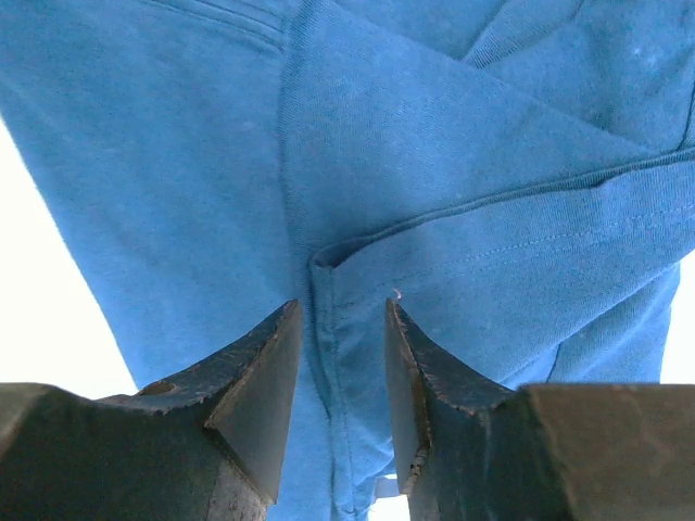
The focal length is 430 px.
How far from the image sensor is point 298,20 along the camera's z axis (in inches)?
4.94

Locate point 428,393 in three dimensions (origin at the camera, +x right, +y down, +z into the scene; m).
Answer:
(0.012, 0.023, 0.073)

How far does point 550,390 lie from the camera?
34 millimetres

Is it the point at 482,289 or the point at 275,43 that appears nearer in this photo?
the point at 275,43

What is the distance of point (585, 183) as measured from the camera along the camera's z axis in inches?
5.86

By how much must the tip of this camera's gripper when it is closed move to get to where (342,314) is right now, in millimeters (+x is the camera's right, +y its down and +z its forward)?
(0, 3, 12)

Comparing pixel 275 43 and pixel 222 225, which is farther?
pixel 222 225

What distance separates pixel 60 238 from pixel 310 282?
0.297ft

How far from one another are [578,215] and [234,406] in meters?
0.133

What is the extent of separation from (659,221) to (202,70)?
0.164 m

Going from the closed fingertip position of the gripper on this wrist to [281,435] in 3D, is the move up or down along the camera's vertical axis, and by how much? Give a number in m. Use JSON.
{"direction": "down", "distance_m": 0.029}

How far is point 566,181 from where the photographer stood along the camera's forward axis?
0.488 feet

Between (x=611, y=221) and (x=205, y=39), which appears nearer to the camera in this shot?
(x=205, y=39)

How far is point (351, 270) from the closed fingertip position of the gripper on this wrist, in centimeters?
1.6

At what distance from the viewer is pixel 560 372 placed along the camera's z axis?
19.1 centimetres

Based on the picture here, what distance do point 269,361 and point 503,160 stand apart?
10.3cm

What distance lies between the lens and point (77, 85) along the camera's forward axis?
0.420ft

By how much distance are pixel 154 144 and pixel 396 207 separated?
0.083m

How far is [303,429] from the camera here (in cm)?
19.0

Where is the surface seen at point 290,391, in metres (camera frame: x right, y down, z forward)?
(-0.020, 0.040, 0.127)

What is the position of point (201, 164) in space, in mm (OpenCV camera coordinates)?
(-51, -31, 140)

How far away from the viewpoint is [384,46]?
0.424ft

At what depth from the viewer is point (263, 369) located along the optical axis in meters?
0.093

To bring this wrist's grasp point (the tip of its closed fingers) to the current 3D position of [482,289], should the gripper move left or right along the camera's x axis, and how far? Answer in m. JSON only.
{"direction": "right", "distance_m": 0.054}
